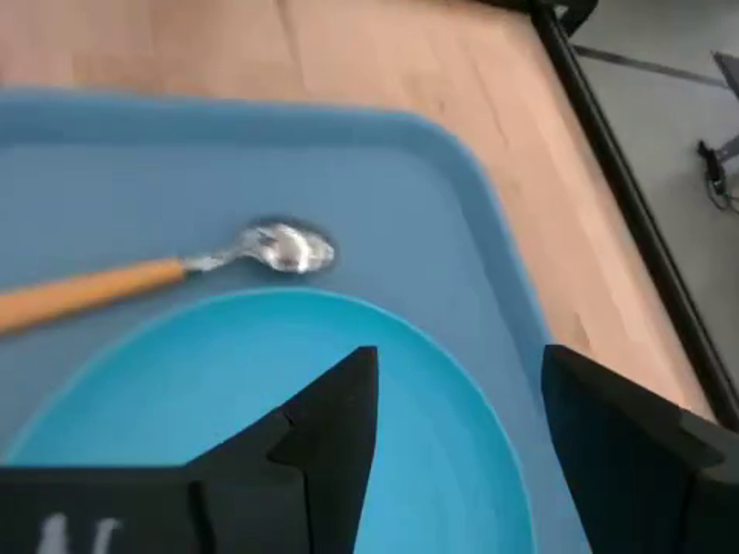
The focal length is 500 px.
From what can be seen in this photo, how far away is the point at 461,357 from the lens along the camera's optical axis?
333mm

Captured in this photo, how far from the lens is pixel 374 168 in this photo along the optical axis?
371 millimetres

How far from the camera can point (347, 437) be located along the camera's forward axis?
7.6cm

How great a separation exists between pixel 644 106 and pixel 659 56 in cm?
49.7

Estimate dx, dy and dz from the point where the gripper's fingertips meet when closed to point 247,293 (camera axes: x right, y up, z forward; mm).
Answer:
(-87, 10, 177)

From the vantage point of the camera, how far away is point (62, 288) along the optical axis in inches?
9.96

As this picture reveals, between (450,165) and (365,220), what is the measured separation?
0.289 ft

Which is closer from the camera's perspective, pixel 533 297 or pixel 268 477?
pixel 268 477

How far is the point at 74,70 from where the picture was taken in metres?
0.312

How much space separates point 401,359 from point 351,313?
42mm

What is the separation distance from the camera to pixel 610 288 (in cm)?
41.6

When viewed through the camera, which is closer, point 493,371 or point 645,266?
point 493,371

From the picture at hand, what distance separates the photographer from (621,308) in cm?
41.1

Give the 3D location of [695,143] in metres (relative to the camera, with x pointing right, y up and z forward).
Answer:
(1.570, 0.643, 2.267)

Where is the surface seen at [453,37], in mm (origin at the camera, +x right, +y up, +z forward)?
(81, 230, 472)

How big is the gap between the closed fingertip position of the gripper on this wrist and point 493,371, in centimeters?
24.2

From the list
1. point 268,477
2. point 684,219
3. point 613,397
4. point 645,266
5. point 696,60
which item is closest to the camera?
point 268,477

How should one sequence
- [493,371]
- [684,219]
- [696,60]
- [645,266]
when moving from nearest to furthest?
[493,371] → [645,266] → [684,219] → [696,60]

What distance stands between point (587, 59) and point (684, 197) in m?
0.754

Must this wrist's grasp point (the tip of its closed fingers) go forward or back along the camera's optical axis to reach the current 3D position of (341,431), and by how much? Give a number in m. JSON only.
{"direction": "back", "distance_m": 0.035}

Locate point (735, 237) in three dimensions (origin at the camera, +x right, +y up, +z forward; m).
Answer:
(1.642, 0.176, 2.094)

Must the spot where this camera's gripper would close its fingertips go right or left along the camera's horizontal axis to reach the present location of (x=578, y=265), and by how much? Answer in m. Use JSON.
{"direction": "right", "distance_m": 0.159}

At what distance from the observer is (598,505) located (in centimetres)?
7.7

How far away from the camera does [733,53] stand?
2.853 meters

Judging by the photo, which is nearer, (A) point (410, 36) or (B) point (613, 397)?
(B) point (613, 397)

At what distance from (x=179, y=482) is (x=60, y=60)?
0.354 m

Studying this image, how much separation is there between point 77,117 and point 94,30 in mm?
73
